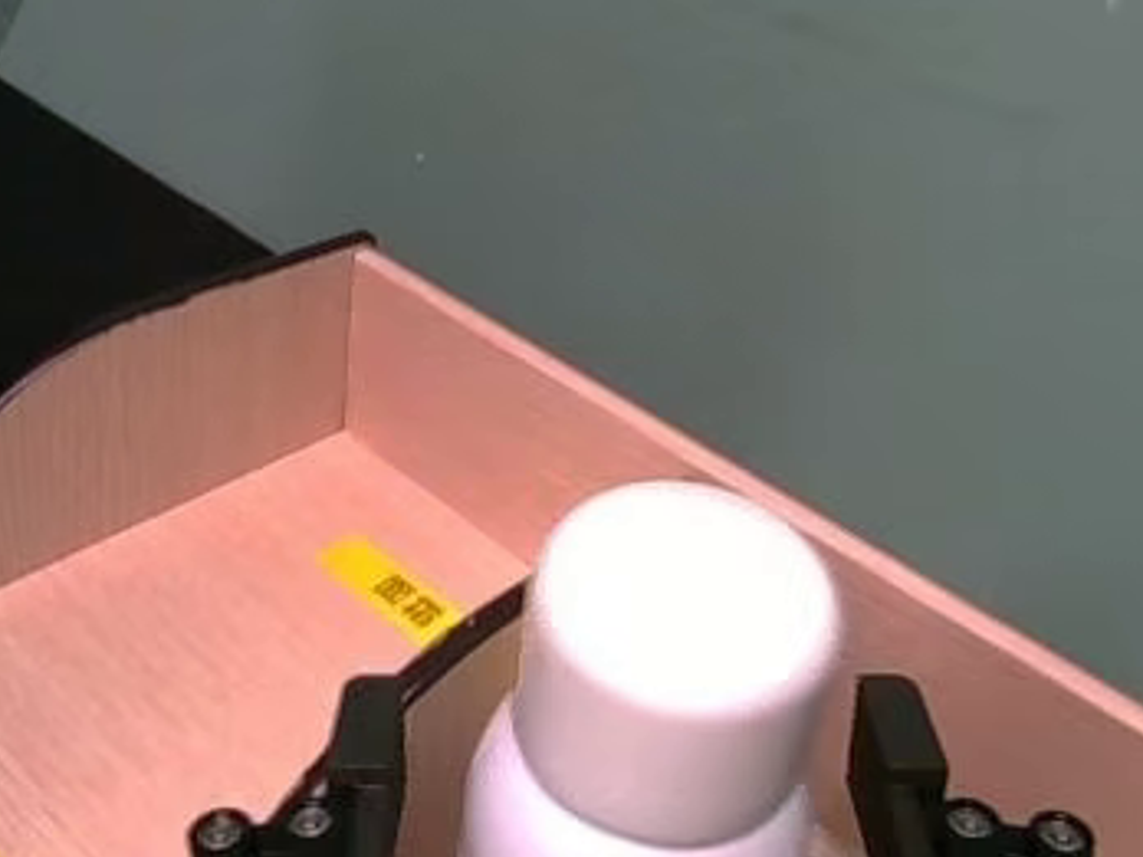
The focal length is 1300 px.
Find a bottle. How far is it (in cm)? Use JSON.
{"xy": [632, 806], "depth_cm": 14.0}
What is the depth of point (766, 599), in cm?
14.3
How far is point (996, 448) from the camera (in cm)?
38.5
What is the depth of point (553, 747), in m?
0.144
